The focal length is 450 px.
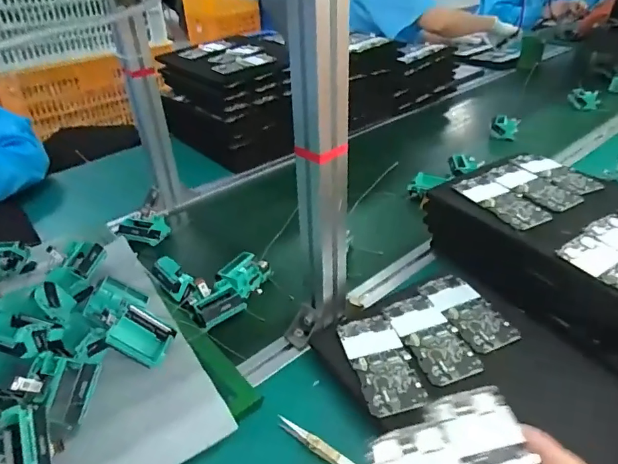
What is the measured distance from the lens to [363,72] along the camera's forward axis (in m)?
1.059

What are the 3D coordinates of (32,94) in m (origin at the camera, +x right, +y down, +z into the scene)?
(-0.774, -0.384, 1.293)

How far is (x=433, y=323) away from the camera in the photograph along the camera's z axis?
1.814 ft

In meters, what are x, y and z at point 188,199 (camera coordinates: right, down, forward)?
(-0.229, -0.062, 0.868)

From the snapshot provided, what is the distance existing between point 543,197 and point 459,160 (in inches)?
11.49

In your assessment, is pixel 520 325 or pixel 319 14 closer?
pixel 319 14

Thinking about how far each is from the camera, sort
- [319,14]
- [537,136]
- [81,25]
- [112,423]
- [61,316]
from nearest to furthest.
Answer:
[319,14] → [112,423] → [61,316] → [537,136] → [81,25]

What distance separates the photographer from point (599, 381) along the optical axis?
53.4cm

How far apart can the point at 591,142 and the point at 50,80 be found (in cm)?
144.2

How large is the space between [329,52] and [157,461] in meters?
0.412

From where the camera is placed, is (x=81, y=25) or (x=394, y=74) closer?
(x=394, y=74)

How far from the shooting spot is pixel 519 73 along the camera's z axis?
1.463m

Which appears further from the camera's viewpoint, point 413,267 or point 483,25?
point 483,25

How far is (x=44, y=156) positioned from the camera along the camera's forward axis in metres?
0.889

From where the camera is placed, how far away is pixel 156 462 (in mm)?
435

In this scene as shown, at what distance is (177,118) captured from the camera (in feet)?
3.255

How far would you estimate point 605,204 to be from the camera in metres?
0.608

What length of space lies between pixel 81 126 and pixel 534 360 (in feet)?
4.838

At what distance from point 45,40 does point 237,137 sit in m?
0.754

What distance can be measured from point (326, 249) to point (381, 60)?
713 mm

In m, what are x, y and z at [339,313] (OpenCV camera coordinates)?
(0.041, 0.108, 0.594)

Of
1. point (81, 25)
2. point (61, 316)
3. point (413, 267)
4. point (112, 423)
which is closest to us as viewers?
point (112, 423)

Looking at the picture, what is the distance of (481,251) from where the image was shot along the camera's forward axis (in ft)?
2.047
